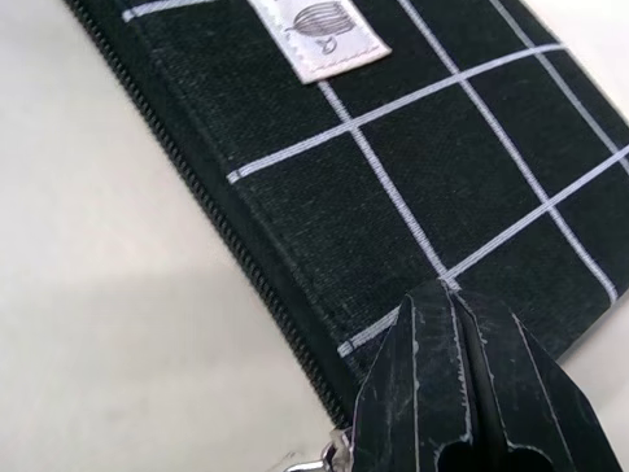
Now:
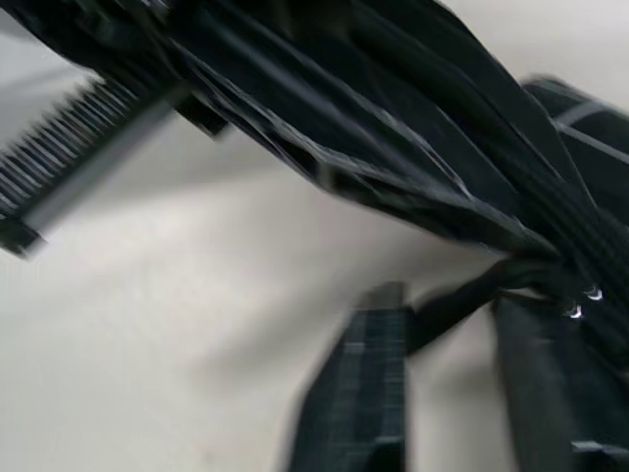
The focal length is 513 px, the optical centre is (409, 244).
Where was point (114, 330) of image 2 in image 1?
out of view
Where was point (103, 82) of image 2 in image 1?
out of view
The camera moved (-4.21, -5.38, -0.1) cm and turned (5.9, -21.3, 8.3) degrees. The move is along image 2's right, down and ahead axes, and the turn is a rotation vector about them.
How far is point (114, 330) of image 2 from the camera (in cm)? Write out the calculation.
Same point in image 1: out of view, so can't triangulate
Depth by eye ≈ 14.3 cm
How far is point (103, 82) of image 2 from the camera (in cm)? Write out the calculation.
Same point in image 1: out of view, so can't triangulate
Depth by eye ≈ 8.9 cm
